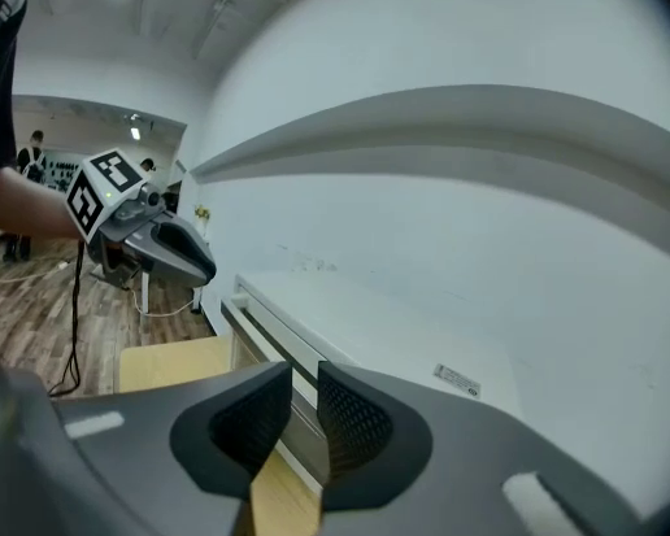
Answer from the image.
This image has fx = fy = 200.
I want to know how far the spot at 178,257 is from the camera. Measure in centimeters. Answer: 17.5
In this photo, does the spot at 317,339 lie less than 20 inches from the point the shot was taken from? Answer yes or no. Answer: yes
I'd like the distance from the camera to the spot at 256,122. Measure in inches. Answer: 31.8
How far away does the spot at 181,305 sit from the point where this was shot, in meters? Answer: 1.669
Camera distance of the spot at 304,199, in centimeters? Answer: 78.9
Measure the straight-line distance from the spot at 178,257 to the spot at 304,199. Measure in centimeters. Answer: 67.6
